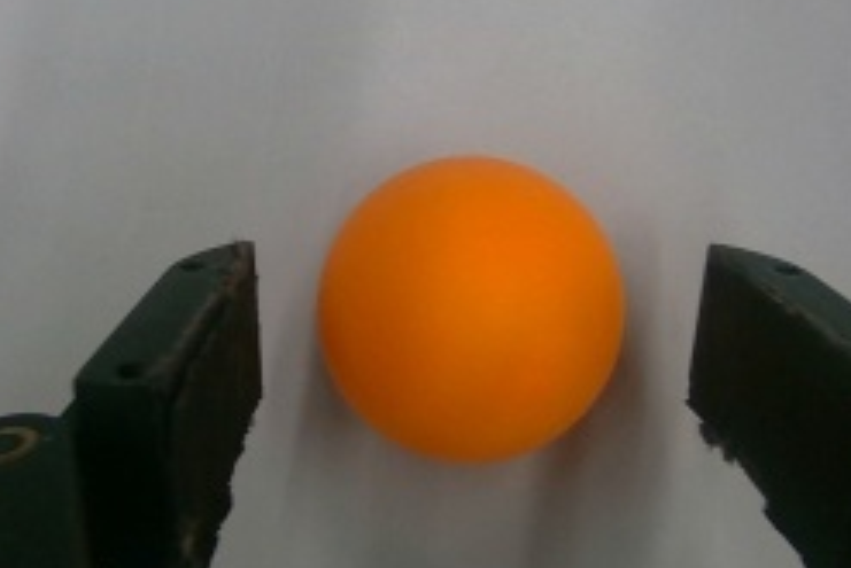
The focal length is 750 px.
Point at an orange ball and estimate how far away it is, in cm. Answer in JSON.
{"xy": [473, 308], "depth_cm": 8.5}
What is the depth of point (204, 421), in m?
0.075
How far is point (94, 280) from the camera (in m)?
0.131
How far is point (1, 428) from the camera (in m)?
0.065
